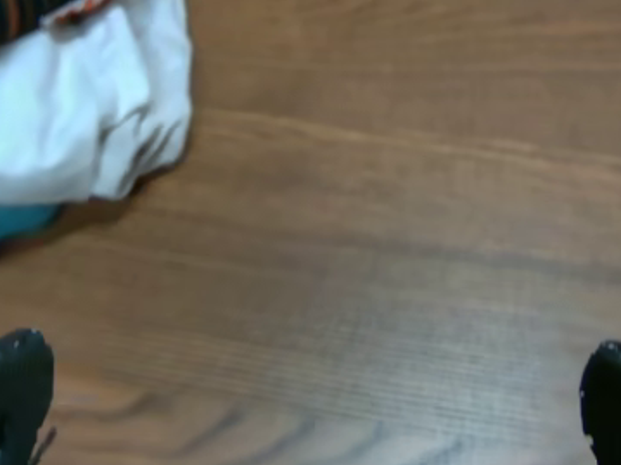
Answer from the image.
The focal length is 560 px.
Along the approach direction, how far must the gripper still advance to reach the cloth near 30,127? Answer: The cloth near 30,127 is 152 millimetres ahead.
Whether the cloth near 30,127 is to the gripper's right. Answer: no
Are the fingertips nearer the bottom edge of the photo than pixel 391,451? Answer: No.
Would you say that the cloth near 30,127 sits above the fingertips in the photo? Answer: Yes.
